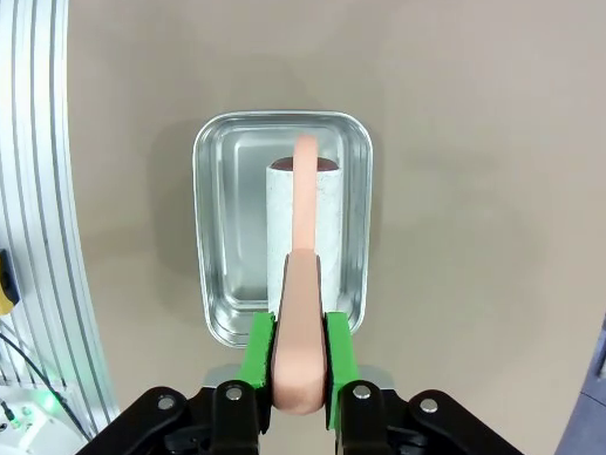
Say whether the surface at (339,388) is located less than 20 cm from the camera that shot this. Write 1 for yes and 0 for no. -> 1
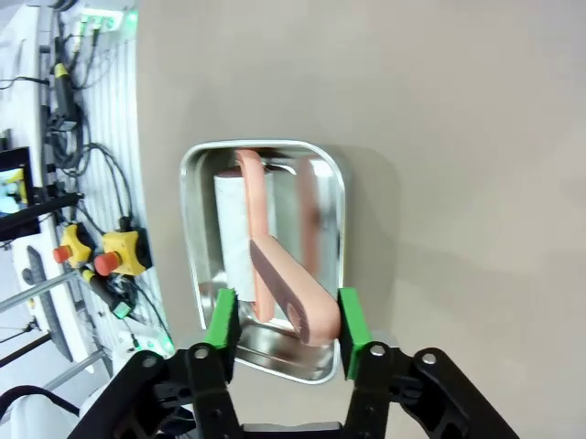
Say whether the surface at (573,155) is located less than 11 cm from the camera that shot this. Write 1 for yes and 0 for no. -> 0
